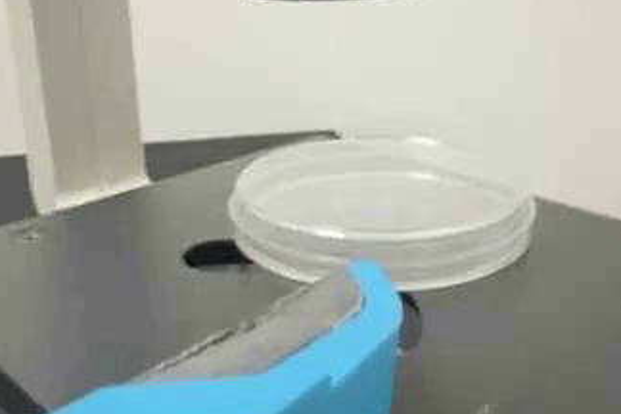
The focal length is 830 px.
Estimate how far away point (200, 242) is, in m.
0.242
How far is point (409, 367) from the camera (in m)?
0.172
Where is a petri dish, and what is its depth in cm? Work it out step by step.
Position in the image: (411, 204)
Edges: (228, 205), (533, 218)
Size in the image = √((533 - 228)² + (218 - 205)²) = 305 px
Actual size ≈ 8.1 cm
Depth = focal length × actual size / size in the image = 830 × 8.1 / 305 = 22.0 cm
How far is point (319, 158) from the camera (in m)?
0.257
